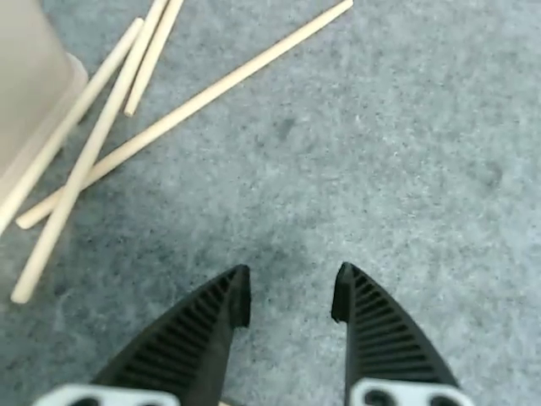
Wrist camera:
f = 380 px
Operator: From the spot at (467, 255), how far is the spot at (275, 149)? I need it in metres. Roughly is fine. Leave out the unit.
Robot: 0.09
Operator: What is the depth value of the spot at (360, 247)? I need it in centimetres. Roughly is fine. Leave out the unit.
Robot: 16
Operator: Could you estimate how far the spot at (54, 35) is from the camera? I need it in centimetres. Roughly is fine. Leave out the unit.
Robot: 15
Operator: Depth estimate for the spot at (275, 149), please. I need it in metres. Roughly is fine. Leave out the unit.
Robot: 0.17
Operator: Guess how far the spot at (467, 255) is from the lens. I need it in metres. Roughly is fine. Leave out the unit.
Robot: 0.16
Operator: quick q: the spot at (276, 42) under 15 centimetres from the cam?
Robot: No.
